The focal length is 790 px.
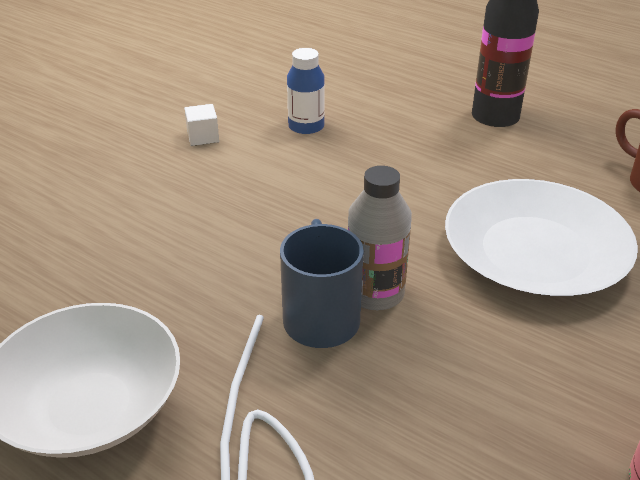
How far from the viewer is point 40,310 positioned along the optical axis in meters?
0.720

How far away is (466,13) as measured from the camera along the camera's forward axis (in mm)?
1242

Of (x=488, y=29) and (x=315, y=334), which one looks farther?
(x=488, y=29)

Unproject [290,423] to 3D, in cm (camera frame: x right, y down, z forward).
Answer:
(-2.3, 14.4, 62.1)

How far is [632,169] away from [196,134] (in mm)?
496

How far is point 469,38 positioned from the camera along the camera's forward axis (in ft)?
3.841

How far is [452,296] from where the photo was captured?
0.734 meters

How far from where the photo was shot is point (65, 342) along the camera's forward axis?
663 mm

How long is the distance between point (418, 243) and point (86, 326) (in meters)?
0.330

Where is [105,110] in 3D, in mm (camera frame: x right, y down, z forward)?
(-272, -164, 1005)

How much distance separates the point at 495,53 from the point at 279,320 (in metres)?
0.428

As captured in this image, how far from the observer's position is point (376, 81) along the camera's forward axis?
106.5 centimetres

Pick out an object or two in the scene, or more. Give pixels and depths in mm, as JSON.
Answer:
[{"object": "bottle", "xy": [382, 237], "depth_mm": 667}, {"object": "plate", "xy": [541, 237], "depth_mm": 796}]

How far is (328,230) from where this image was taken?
0.686 metres

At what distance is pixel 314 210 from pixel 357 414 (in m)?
0.273

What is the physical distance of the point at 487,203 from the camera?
824 millimetres

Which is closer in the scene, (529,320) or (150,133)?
(529,320)

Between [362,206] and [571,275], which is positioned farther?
[571,275]
